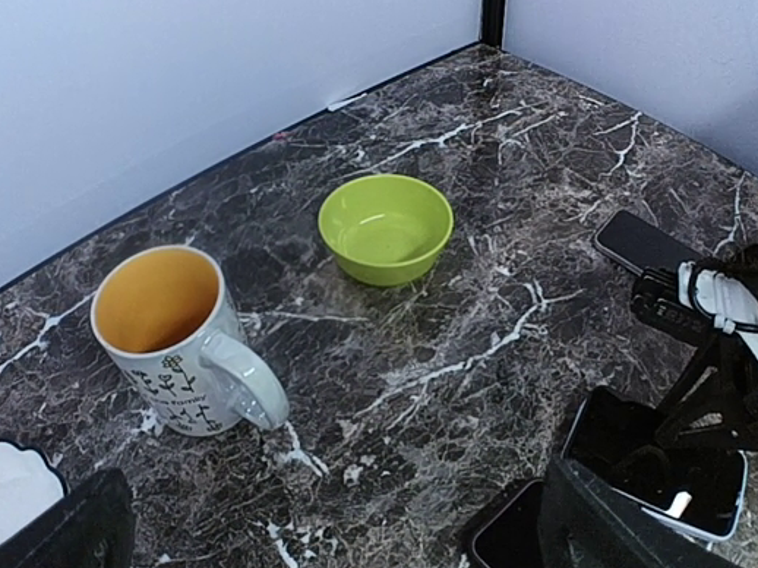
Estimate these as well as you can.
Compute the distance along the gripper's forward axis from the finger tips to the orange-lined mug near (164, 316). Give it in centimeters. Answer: Estimated 22.7 cm.
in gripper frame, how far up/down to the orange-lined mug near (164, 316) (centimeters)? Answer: The up/down offset of the orange-lined mug near (164, 316) from the tool axis, in the end effector's frame, is 10.6 cm down.
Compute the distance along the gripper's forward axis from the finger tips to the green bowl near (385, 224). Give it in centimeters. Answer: Estimated 36.8 cm.
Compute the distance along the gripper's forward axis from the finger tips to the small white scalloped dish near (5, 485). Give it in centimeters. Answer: Estimated 13.3 cm.
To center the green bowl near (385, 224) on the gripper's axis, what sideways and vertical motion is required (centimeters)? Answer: To center the green bowl near (385, 224) on the tool axis, the gripper moves 5.0 cm to the right and 9.3 cm down.
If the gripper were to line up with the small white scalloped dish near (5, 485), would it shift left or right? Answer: From what I can see, left.
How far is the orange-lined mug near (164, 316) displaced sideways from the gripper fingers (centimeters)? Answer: Roughly 11.9 cm to the left for the orange-lined mug near (164, 316).
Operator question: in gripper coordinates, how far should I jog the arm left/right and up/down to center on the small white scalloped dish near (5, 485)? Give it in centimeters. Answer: In the end effector's frame, pointing the fingers straight at the small white scalloped dish near (5, 485) calls for a shift of 25.3 cm to the left and 21.3 cm down.
